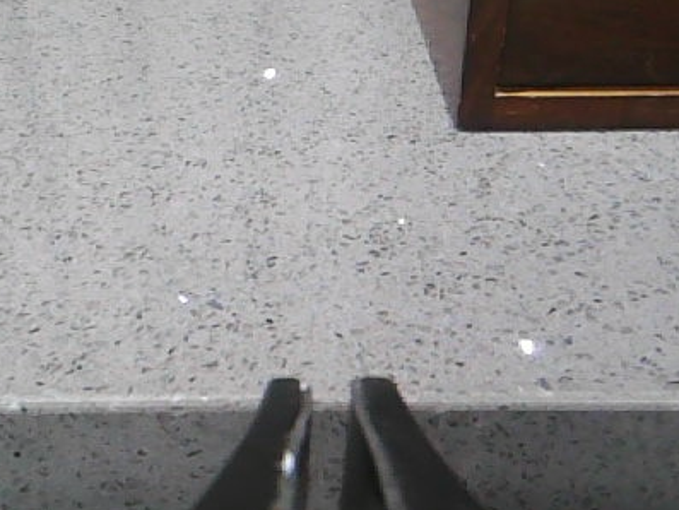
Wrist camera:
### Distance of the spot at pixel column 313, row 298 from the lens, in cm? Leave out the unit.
21.6

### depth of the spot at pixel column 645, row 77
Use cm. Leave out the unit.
27.0

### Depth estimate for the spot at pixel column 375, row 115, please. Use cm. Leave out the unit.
28.7

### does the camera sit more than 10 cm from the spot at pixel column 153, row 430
yes

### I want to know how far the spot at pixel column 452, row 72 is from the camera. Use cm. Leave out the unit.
28.2

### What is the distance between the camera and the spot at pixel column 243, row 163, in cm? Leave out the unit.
26.2

